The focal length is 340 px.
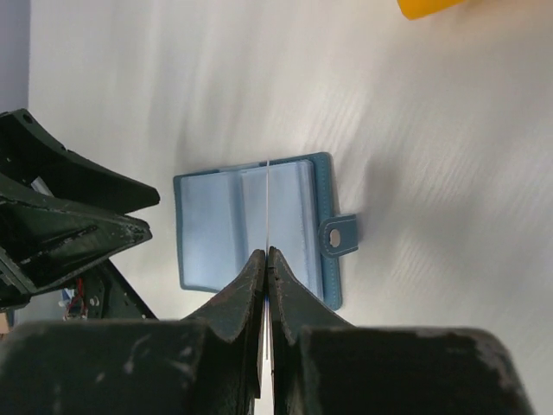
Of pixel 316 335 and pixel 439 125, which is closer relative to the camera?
pixel 316 335

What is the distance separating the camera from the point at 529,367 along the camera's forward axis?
0.159 m

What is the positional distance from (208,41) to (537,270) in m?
0.270

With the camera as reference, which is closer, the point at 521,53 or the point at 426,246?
the point at 521,53

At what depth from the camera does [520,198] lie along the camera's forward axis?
0.505 ft

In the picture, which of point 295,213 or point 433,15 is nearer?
point 433,15

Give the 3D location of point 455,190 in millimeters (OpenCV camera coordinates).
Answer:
(91, -10, 171)

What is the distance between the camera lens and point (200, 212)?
0.289 metres

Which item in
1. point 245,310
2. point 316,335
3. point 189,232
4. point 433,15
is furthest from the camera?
point 189,232

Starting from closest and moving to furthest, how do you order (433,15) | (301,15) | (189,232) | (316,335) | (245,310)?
(316,335)
(245,310)
(433,15)
(301,15)
(189,232)

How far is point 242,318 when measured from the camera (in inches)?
3.03

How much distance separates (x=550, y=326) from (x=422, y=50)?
14.6 cm

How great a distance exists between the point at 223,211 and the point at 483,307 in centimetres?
18.5

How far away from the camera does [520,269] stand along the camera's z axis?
0.515 feet

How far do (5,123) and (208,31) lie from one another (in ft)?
0.540

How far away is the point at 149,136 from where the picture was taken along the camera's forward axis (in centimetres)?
34.5

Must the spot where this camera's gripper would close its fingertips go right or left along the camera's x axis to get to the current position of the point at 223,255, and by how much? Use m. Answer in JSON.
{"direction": "left", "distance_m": 0.039}

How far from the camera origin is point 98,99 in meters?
0.410

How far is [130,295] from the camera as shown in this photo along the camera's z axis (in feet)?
1.352

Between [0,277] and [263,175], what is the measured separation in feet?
0.608

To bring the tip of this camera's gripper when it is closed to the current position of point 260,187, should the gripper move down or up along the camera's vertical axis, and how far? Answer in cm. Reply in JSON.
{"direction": "up", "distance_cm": 3.7}

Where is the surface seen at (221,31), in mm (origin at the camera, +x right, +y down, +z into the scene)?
(-43, -141, 264)

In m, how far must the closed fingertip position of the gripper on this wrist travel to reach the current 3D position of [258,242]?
0.101

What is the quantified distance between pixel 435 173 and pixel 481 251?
0.045m

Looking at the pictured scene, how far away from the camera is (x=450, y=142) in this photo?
170mm

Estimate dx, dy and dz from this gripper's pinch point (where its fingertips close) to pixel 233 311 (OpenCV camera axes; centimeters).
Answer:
(-0.7, 0.4, -6.7)

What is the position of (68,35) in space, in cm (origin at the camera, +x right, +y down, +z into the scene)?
(-27.6, -23.3, 44.4)
